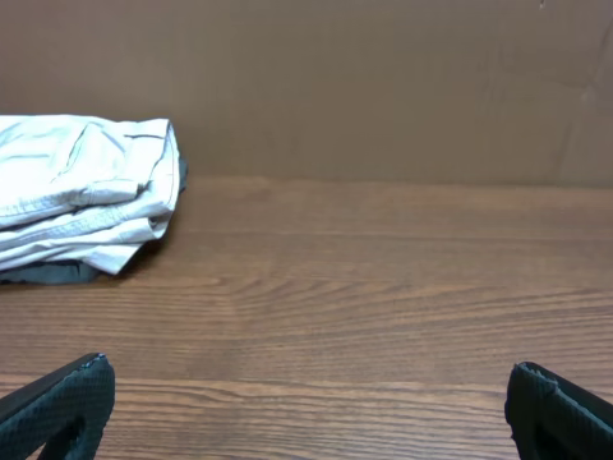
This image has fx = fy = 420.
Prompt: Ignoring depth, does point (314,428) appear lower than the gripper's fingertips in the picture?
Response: yes

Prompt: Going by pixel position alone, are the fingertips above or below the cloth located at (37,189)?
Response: below

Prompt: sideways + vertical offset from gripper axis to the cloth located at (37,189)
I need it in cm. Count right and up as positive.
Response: -25.5, -6.1

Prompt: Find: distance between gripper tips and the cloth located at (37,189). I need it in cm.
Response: 38.9

